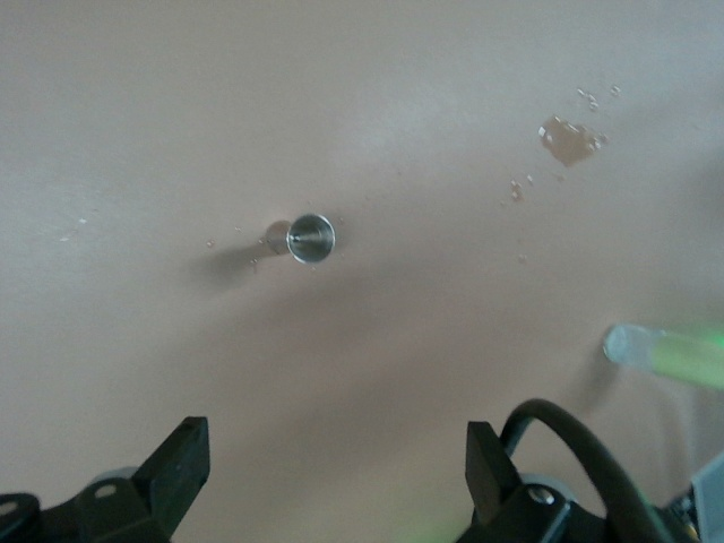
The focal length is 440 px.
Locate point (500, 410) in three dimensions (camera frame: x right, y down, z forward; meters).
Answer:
(0.214, 0.212, 0.692)

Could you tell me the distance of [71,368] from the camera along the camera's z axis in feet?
1.476

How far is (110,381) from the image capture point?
466 mm

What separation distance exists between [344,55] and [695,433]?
1.010 metres

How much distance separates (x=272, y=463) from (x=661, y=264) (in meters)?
0.771

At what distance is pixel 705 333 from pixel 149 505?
1.091 meters

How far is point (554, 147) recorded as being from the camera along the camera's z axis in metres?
0.685

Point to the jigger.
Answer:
(309,240)

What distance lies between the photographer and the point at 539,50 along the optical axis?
65.5 centimetres

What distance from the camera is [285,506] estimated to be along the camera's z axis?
0.560 m

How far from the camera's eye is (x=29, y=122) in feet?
1.366

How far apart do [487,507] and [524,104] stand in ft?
2.138

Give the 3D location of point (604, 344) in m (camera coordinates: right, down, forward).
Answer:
(0.425, 0.121, 0.774)

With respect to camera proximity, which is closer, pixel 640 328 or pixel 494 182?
pixel 494 182

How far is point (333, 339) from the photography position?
0.565m

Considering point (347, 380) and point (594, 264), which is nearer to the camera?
point (347, 380)

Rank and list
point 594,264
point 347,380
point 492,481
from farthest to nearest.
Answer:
1. point 594,264
2. point 347,380
3. point 492,481

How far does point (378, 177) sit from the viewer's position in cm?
56.8
